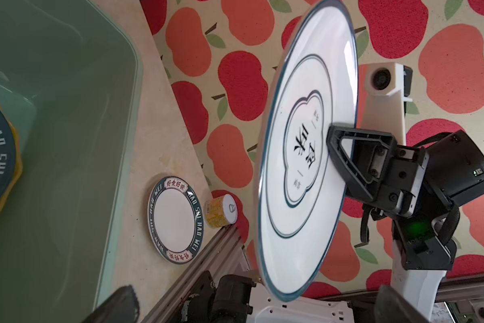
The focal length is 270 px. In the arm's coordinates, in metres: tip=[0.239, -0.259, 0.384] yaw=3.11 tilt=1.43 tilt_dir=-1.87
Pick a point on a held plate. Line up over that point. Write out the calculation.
Held plate: at (302, 158)
Going straight down, the gripper lands: left of the image
Error right in the image ≈ 0.044 m
Error up in the image ≈ 0.091 m
Image right, in the arm's axes = (cos(yaw), sin(yaw)) = (cos(3.11), sin(3.11)) = (-1.000, 0.032)
Image up, in the arm's axes = (-sin(yaw), cos(yaw)) = (-0.032, -1.000)
Move = error right × image right + error up × image up = 0.044 × (-1.000, 0.032) + 0.091 × (-0.032, -1.000) = (-0.047, -0.090) m
New position = tip + move = (0.239, -0.259) + (-0.047, -0.090) = (0.192, -0.349) m
Length of the move = √((-0.047)² + (-0.090)²) = 0.102 m
Already lined up (within 0.02 m)? 0.102 ≥ 0.02, so no
